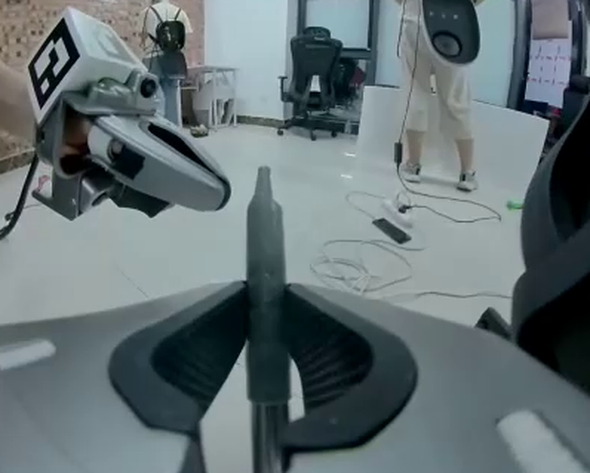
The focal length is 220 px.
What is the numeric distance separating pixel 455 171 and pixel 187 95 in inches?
117.47

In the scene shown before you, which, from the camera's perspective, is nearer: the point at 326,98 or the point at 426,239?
the point at 426,239

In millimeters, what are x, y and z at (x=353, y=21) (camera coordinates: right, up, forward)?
(735, 2281, 1717)

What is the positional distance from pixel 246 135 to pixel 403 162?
4.966 feet

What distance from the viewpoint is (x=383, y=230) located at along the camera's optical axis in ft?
2.966

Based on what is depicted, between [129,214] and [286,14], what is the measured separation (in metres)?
2.526

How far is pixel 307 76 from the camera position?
173.8 cm

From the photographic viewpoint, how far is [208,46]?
2170 millimetres

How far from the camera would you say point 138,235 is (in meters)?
0.743

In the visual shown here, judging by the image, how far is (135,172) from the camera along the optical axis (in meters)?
0.132

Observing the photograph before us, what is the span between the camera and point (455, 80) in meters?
0.933

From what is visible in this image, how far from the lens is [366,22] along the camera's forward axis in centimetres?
168.2

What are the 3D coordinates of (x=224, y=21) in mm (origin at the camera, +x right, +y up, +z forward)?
(-851, 2671, 1892)

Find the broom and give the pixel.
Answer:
[261, 224]

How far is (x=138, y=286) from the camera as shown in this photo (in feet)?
1.883

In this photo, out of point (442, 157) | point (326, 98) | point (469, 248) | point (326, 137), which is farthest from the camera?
point (326, 137)

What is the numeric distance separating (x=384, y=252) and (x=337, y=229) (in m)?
0.202

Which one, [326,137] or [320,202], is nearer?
[320,202]
